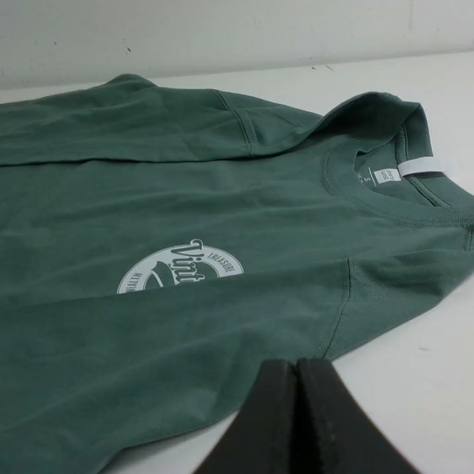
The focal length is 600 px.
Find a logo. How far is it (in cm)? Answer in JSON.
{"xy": [184, 264], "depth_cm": 42.7}
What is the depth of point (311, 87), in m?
0.743
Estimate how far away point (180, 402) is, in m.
0.329
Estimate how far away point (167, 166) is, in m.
0.536
